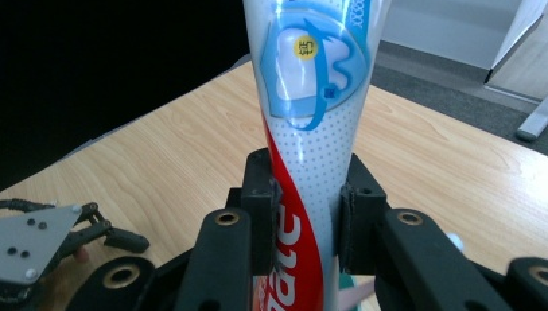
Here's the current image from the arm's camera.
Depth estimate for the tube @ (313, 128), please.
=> 7.5 cm
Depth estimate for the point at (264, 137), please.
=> 41.6 cm
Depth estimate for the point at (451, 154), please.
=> 35.9 cm
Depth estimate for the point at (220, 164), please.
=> 38.8 cm
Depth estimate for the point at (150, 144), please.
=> 43.3 cm
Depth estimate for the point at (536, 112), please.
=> 121.0 cm
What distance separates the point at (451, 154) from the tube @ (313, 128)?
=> 35.3 cm
